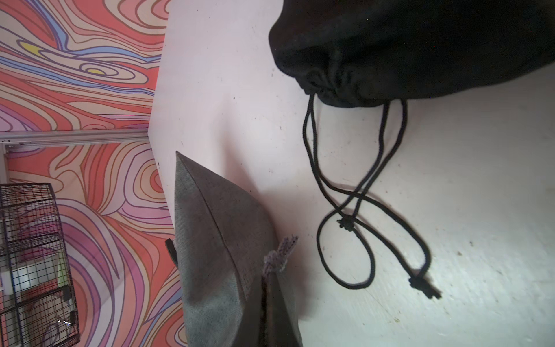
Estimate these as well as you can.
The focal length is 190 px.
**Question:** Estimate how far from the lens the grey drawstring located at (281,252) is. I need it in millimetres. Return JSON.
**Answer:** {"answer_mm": 103}

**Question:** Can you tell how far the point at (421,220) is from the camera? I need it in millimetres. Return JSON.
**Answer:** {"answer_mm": 137}

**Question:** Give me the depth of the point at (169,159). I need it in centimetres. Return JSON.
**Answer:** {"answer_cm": 57.9}

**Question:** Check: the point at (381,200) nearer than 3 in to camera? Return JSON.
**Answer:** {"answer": false}

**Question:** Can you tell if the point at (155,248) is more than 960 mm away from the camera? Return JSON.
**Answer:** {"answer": false}

